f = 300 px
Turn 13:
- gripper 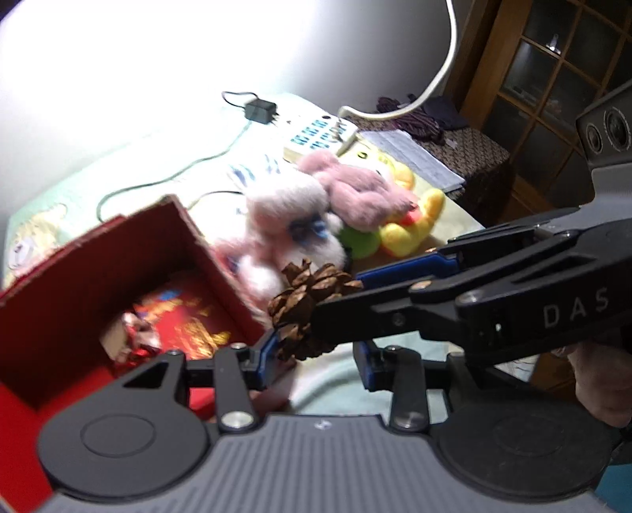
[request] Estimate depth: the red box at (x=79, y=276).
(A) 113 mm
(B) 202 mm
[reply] (B)
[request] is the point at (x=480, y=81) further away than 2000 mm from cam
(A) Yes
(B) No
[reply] (B)
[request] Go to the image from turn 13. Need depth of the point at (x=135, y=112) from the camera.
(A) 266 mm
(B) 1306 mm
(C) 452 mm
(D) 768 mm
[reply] (C)
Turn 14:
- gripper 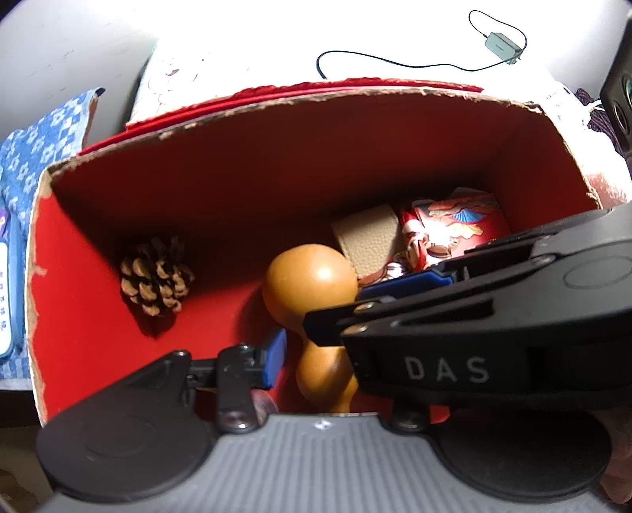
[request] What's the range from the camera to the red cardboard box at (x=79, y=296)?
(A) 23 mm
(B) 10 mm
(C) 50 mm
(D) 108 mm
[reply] (D)
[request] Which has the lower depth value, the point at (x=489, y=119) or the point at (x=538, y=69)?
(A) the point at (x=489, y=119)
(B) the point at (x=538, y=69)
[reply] (A)
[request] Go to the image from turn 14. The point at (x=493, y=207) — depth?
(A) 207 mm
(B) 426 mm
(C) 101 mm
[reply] (A)
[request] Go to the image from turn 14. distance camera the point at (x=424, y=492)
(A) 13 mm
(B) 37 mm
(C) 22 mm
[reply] (B)
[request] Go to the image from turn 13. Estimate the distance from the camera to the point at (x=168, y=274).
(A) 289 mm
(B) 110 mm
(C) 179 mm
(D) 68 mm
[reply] (A)
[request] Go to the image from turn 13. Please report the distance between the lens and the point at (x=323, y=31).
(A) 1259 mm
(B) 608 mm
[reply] (B)
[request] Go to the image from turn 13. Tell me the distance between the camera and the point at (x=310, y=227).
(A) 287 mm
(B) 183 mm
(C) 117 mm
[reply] (A)
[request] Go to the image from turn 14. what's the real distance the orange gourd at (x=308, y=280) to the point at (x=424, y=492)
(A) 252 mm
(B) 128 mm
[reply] (B)
